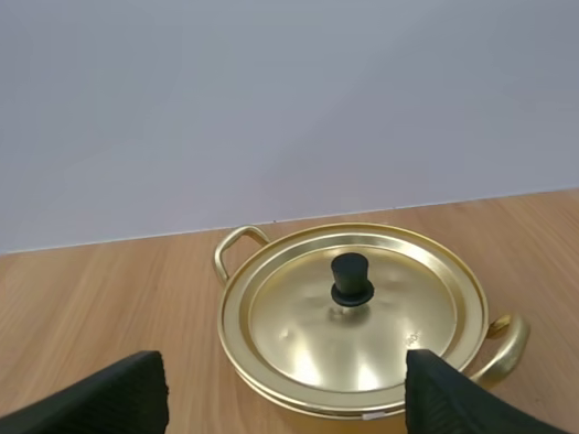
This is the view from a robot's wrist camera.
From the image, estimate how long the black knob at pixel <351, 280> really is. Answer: approx. 0.03 metres
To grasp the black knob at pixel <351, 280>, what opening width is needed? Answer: approx. 0.02 metres
